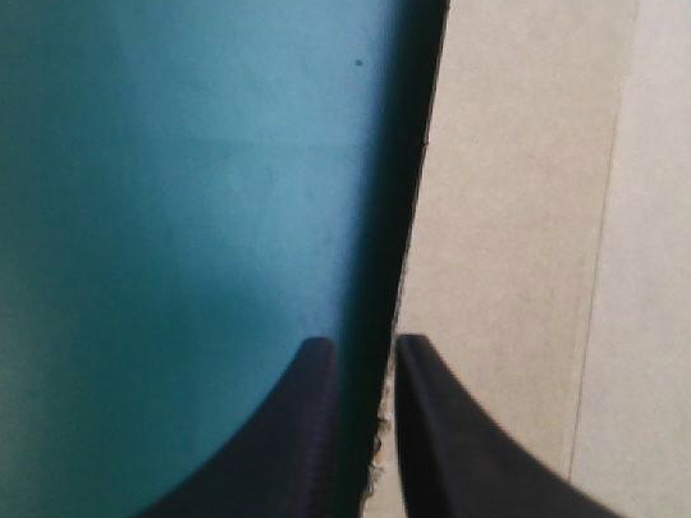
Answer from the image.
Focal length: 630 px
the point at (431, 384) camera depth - 0.097 metres
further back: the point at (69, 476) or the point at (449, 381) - the point at (69, 476)
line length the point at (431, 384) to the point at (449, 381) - 0.003 metres
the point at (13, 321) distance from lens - 0.199 metres
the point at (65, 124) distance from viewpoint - 0.200 metres
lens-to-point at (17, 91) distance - 0.196 metres
